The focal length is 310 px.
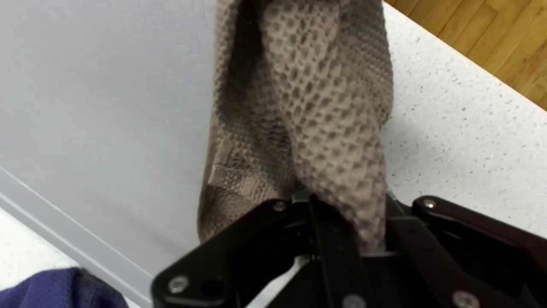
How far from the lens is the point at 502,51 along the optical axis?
3.443 ft

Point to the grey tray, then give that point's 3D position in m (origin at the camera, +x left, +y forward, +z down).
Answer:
(103,103), at (0.146, 0.264, -0.040)

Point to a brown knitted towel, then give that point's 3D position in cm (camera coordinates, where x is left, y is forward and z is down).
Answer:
(299, 103), at (-0.8, 11.2, -1.7)

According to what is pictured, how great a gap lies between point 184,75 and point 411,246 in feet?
0.714

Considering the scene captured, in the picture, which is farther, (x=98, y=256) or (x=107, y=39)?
(x=98, y=256)

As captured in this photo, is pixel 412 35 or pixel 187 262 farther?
pixel 412 35

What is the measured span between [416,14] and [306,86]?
1.128 metres

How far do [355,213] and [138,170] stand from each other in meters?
0.224

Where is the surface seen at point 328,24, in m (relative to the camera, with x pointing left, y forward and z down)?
(-0.018, 0.110, -0.044)

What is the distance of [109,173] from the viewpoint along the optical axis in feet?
0.907

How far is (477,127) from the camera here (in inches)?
9.67

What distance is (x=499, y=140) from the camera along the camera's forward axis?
0.808ft

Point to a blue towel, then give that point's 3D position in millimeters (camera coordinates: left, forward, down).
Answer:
(48,291), at (196, 269, 122)

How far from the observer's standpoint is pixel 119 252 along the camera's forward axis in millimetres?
292

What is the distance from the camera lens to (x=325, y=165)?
110mm

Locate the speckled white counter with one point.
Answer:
(470, 128)

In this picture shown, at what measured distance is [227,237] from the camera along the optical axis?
102 mm

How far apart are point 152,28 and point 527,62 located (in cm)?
125.2

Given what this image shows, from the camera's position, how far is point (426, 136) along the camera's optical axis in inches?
9.86

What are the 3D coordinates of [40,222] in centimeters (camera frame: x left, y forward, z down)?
(20.9, 27.7, 6.4)

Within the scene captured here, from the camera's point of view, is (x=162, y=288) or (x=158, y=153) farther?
(x=158, y=153)
